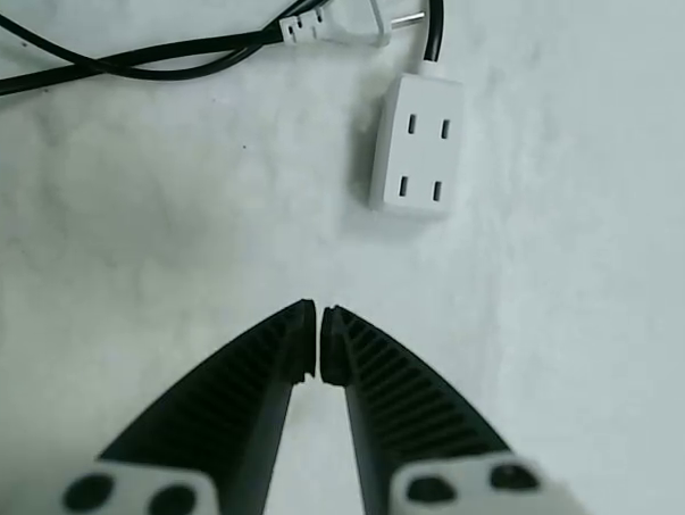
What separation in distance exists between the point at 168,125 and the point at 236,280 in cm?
6.3

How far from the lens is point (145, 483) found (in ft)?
0.241

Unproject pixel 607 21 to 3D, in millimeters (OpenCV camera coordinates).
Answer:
(105, -94, 202)

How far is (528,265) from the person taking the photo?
20.2 centimetres

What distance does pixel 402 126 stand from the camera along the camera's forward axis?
17.7cm

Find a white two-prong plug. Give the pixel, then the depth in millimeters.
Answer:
(360, 16), 185 millimeters

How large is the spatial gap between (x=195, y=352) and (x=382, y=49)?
136 millimetres

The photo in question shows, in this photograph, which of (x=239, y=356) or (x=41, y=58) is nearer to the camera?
(x=239, y=356)

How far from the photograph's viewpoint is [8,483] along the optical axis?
19.1 cm

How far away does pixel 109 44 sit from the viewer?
0.189m

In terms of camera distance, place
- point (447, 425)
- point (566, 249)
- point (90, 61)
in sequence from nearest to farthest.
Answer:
point (447, 425), point (90, 61), point (566, 249)

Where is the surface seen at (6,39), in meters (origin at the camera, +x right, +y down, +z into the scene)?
(-0.123, -0.080, 0.187)

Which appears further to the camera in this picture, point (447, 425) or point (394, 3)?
point (394, 3)

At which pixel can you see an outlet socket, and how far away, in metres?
(418, 162), 0.177 metres

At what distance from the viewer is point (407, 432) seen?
0.091 metres

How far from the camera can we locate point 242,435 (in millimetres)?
88

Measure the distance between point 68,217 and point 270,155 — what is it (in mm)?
77

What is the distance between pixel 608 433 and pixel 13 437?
0.229m

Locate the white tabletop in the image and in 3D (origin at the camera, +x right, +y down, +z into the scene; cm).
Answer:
[566, 321], at (8.9, 2.5, 20.4)

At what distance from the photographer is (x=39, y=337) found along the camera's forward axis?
0.190 meters
